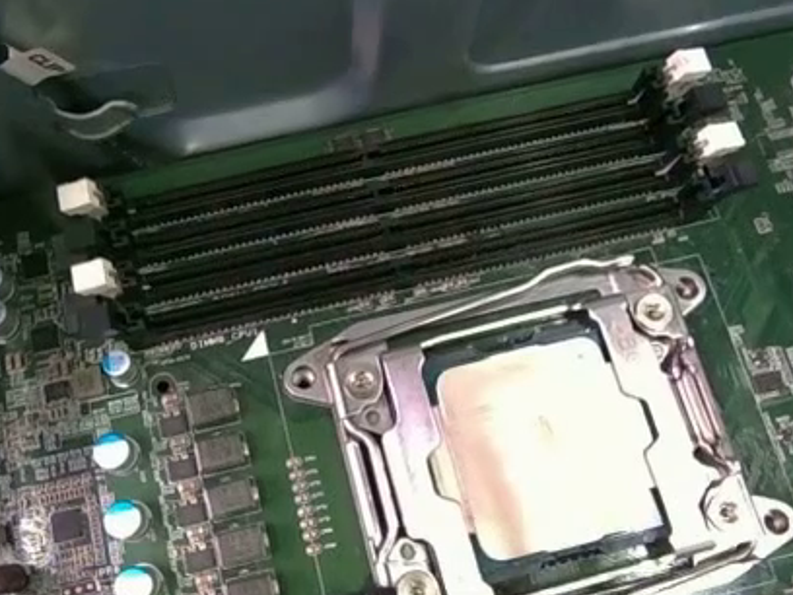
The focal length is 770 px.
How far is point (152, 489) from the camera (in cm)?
17.2
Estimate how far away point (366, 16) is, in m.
0.165
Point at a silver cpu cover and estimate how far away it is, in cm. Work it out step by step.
Position in the image: (531, 426)
Edge pixels: (358, 506), (713, 404)
Span in the image = √((713 - 358)² + (506 - 404)²) = 369 px
Physical span ≈ 8.2 cm
Distance = focal length × physical span / span in the image = 770 × 8.2 / 369 = 17.1 cm
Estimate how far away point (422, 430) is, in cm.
16.9
